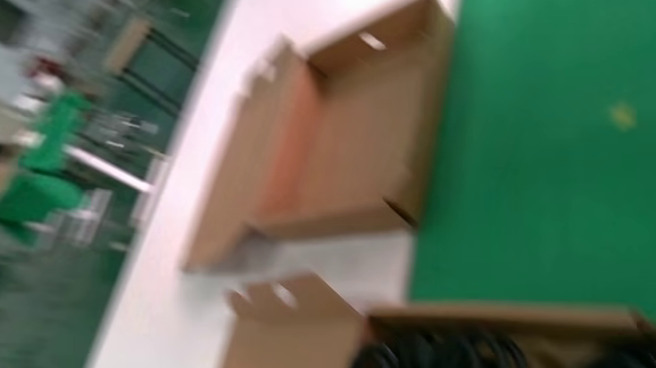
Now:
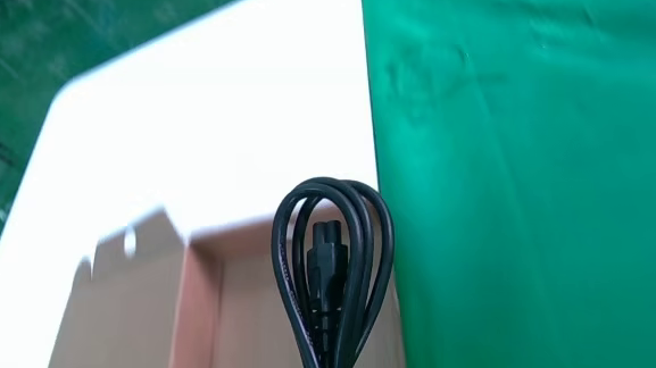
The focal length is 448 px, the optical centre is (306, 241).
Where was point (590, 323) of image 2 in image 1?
[575, 69]
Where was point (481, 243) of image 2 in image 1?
[507, 25]
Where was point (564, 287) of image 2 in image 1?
[564, 46]
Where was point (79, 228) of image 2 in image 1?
[237, 73]
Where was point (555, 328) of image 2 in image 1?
[545, 78]
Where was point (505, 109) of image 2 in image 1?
out of view
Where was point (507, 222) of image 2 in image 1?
[534, 3]
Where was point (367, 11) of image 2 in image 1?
out of view
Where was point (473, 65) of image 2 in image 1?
out of view
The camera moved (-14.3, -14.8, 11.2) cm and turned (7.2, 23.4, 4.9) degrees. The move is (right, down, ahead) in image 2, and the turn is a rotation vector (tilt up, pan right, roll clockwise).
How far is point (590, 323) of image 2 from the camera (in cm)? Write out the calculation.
Same point in image 1: (575, 69)
Lens distortion: small
Corrected for the turn = (575, 69) rotated by (-7.2, -23.4, -4.9) degrees = (350, 137)
Disparity in x = 350 - 590 = -240 px
Pixels from centre = 350 - 306 = 44 px
Depth = (focal length * move right - pixels from centre * move ahead) / disparity = (448 * (-14.3) - 44 * 11.2) / (-240) = (-6406.4 - 492.8) / (-240) = -6899.2 / (-240) = 28.7 cm
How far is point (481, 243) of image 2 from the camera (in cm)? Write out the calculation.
Same point in image 1: (507, 25)
Lens distortion: small
Corrected for the turn = (507, 25) rotated by (-7.2, -23.4, -4.9) degrees = (293, 98)
Disparity in x = 293 - 481 = -188 px
Pixels from centre = 293 - 306 = -13 px
Depth = (focal length * move right - pixels from centre * move ahead) / disparity = (448 * (-14.3) - (-13) * 11.2) / (-188) = (-6406.4 - (-145.6)) / (-188) = -6260.8 / (-188) = 33.3 cm
